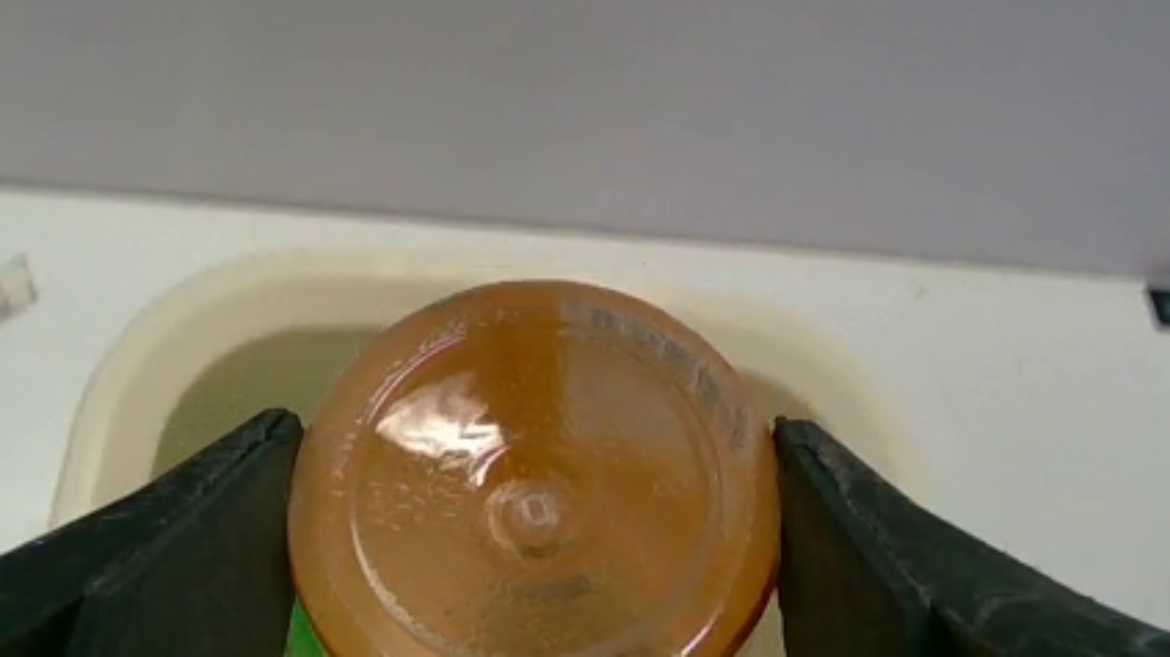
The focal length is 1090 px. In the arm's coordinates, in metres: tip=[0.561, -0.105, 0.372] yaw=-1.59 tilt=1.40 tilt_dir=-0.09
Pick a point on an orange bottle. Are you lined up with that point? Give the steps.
Orange bottle: pixel (533, 536)
Where the gripper would land if lowered straight down: (538, 441)
Offset right in the image ≈ -0.008 m
Offset up in the image ≈ -0.019 m
Image right, in the arm's axes = (cos(yaw), sin(yaw)) = (cos(-1.59), sin(-1.59)) = (-0.019, -1.000)
Image up, in the arm's axes = (-sin(yaw), cos(yaw)) = (1.000, -0.019)
Move = offset right × image right + offset up × image up = -0.008 × (-0.019, -1.000) + (-0.019) × (1.000, -0.019) = (-0.019, 0.008) m
New position = tip + move = (0.561, -0.105) + (-0.019, 0.008) = (0.542, -0.097) m
Length of the move = √((-0.019)² + 0.008²) = 0.021 m
Lined up (within 0.02 m)? 0.021 ≥ 0.02, so no
